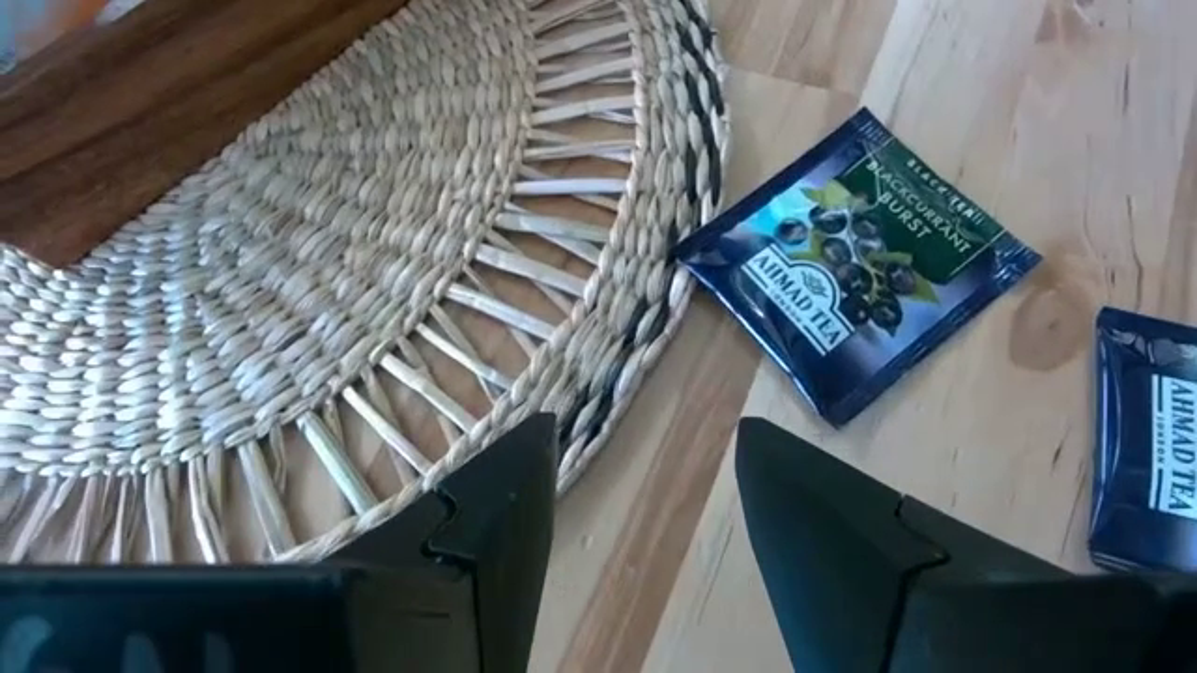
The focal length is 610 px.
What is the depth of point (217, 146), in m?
0.21
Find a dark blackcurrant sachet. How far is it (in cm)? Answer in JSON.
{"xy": [1145, 470], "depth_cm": 13.8}
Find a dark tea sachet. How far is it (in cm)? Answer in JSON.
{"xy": [853, 260], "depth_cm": 16.6}
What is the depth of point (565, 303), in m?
0.17
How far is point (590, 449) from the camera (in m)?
0.16
